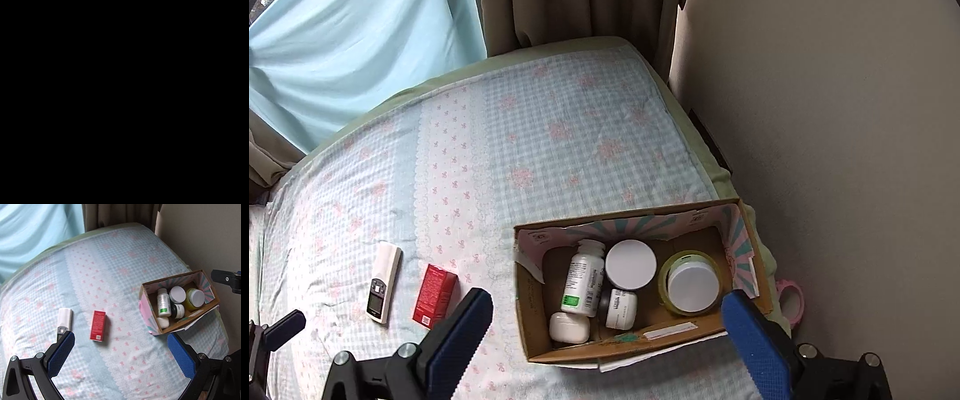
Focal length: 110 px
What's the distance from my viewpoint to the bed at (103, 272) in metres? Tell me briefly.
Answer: About 0.485 metres from the camera.
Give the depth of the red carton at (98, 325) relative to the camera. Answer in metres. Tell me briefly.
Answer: 0.366 metres or so.
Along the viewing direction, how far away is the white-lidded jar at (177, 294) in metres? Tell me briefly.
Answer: 0.386 metres, roughly.
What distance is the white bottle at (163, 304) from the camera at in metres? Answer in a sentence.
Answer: The camera is 0.378 metres from the white bottle at (163, 304).
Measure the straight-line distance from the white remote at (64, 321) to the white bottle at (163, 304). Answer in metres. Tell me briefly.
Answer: Just about 0.377 metres.
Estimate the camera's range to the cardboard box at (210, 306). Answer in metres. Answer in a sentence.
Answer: It's 0.326 metres away.
